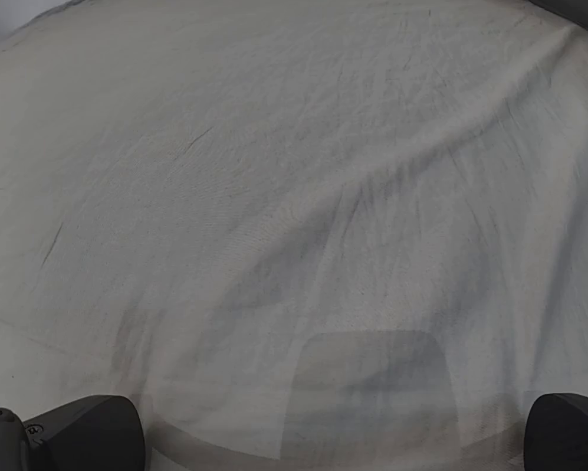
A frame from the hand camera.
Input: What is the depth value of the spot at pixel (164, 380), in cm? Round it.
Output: Roughly 9cm.
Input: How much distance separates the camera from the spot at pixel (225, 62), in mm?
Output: Approximately 243mm.
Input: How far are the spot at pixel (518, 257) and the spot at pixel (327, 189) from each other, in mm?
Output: Just about 83mm.
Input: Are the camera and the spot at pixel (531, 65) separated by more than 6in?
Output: Yes.
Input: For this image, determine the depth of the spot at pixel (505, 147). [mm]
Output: Around 153mm.
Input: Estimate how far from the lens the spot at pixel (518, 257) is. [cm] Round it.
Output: Depth: 11cm.
